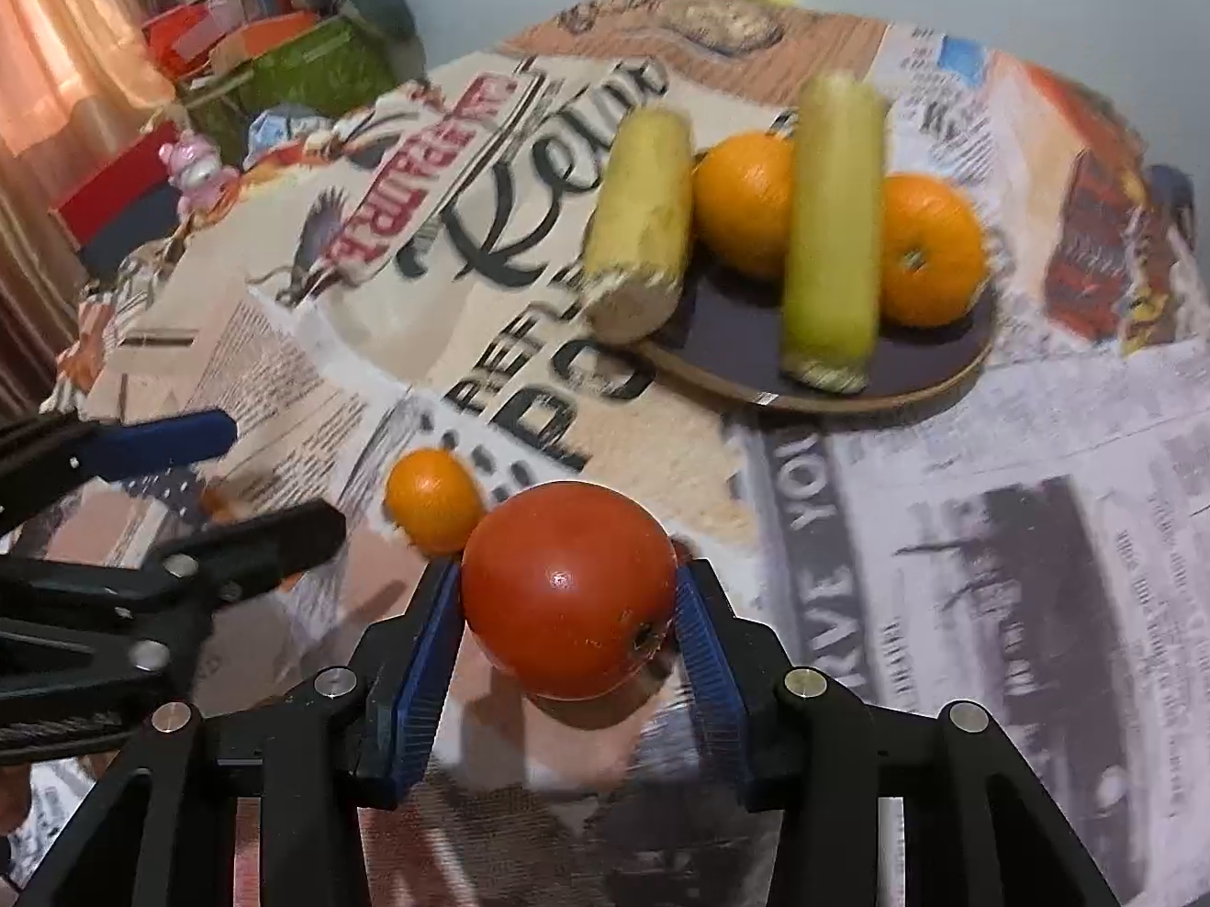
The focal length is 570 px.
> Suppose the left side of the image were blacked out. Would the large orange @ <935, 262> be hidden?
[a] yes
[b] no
[b]
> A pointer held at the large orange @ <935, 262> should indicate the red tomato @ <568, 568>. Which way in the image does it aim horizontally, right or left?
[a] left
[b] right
[a]
